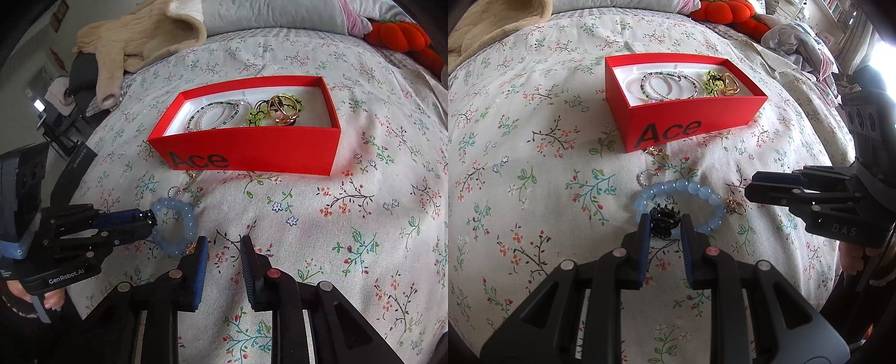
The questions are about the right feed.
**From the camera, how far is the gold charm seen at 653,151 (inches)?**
6.7 inches or so.

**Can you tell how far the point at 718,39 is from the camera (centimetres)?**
That's 37.7 centimetres.

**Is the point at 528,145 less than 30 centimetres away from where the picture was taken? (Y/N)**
Y

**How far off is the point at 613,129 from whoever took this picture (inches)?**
Around 6.8 inches.

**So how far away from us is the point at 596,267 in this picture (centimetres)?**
About 6.6 centimetres.

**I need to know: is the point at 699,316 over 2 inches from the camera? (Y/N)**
Y

